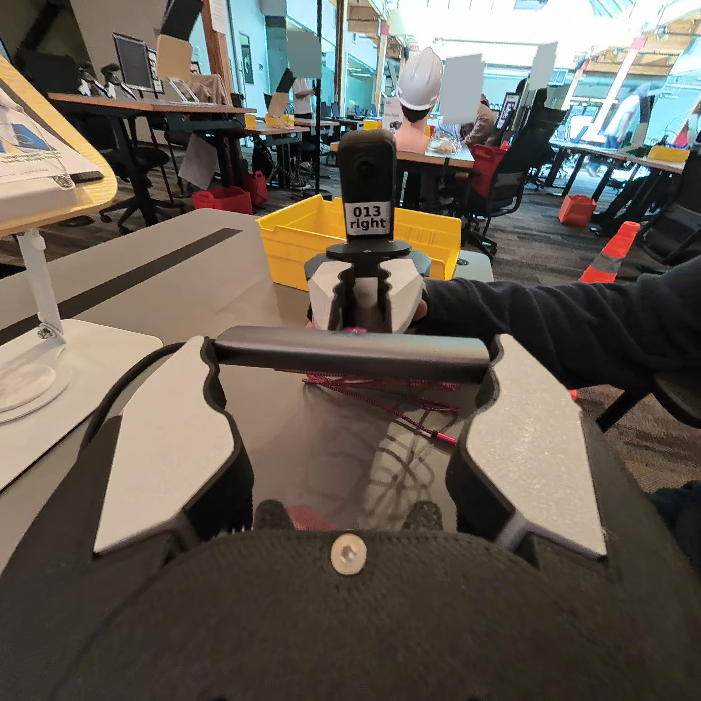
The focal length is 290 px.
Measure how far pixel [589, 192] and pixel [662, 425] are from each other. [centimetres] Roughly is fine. Roughly 494 cm in a straight line.
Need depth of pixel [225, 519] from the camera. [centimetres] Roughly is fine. It's roughly 7 cm from the lens.
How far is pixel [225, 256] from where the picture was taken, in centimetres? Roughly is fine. About 58 cm.
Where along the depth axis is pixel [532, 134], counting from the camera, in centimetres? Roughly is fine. The camera is 191 cm from pixel [532, 134].
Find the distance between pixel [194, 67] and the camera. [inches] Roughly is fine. Around 135 in.
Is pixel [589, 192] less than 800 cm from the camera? Yes
